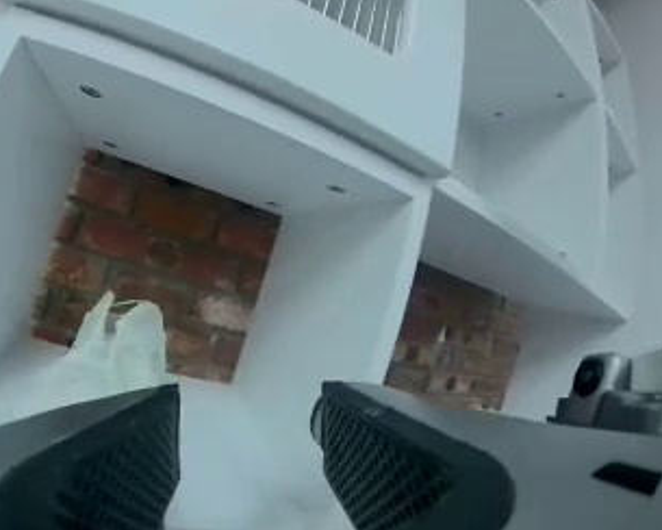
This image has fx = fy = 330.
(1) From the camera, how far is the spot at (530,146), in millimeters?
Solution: approximately 575 millimeters
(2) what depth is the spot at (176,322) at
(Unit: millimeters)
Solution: approximately 442 millimeters
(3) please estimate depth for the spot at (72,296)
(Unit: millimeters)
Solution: approximately 359 millimeters
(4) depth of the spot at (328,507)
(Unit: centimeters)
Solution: approximately 20.6 centimeters
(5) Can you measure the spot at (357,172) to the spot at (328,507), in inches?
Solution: approximately 8.9 inches
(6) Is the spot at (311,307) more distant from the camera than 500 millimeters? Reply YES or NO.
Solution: NO
